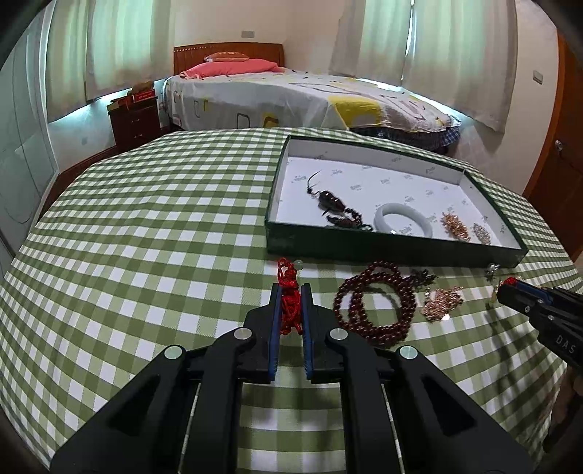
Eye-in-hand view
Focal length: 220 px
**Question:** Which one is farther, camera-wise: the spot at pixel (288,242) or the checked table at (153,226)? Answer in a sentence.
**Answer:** I'd go with the checked table at (153,226).

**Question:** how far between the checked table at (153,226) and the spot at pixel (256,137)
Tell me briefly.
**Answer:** Around 27.0 cm, point to point.

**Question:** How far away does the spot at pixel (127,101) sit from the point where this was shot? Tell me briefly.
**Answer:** Estimated at 125.4 cm.

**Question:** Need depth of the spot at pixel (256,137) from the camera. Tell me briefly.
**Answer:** 39.5 cm, roughly.

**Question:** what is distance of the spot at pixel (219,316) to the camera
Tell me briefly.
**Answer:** About 14.5 cm.

